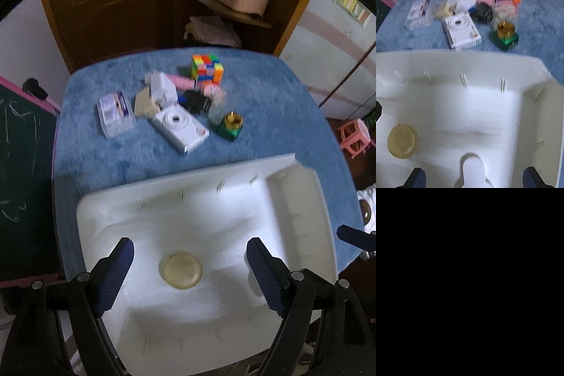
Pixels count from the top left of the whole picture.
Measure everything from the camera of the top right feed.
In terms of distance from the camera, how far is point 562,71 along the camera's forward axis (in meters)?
0.25

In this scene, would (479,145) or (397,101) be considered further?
(397,101)

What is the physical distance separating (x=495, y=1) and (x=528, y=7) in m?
0.08

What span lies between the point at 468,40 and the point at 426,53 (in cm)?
10.5

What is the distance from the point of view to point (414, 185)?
0.260 feet

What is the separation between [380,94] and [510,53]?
0.820 feet

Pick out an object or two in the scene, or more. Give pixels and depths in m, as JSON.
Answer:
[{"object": "tray", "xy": [541, 130], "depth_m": 0.195}]

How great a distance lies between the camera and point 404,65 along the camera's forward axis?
0.23 metres

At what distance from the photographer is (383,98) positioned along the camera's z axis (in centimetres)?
27.7

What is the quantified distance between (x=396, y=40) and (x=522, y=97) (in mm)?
292

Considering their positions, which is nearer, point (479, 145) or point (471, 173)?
point (471, 173)

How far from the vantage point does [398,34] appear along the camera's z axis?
344 millimetres

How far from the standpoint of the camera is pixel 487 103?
0.24 m

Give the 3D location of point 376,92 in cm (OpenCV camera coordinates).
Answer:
(-17.9, -1.0, 27.9)

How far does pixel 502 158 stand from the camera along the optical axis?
0.688 feet

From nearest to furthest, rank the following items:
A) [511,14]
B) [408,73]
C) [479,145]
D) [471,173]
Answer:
1. [471,173]
2. [479,145]
3. [408,73]
4. [511,14]

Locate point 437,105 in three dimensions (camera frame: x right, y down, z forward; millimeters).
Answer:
(-51, 18, 254)

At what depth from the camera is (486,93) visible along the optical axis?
25.0cm
